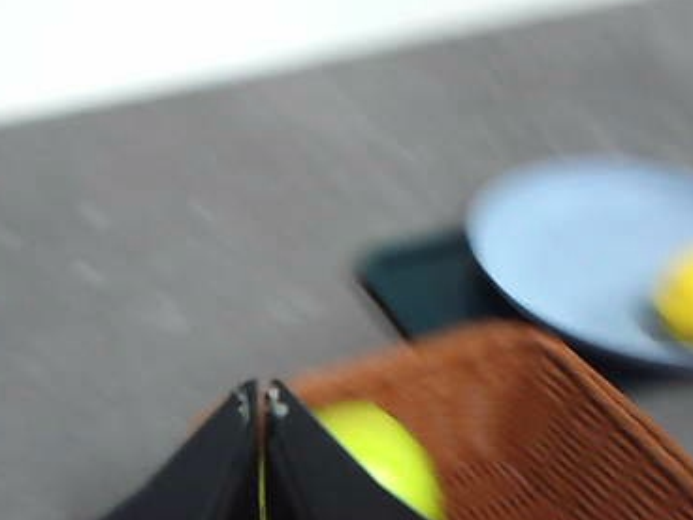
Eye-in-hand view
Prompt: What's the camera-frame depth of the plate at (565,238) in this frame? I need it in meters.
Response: 0.604 m.

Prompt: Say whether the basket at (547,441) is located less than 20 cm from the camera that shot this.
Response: No.

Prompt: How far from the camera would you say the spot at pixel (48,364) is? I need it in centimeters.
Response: 49.5 cm.

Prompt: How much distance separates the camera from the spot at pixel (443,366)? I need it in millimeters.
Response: 420 mm.

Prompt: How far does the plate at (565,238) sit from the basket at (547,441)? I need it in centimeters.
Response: 20.9 cm.

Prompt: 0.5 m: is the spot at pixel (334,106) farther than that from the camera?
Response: Yes.

